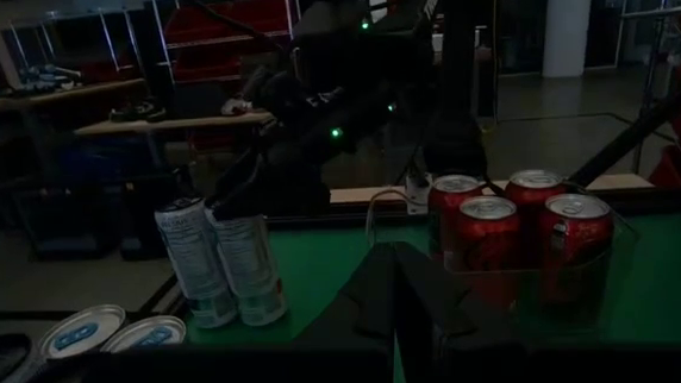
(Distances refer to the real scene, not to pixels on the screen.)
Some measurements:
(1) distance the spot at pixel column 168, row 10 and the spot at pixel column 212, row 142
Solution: 1.3 m
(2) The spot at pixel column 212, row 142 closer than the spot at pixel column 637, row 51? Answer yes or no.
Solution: yes
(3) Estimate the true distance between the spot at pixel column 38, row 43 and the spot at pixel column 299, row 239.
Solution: 4.8 m
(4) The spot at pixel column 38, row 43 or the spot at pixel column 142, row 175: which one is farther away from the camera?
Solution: the spot at pixel column 38, row 43
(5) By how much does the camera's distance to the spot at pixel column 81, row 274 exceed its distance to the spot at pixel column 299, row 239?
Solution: 1.7 m
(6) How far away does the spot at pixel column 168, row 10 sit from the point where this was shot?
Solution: 3.5 m
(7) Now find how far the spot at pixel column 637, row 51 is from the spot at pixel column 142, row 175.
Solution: 6.0 m
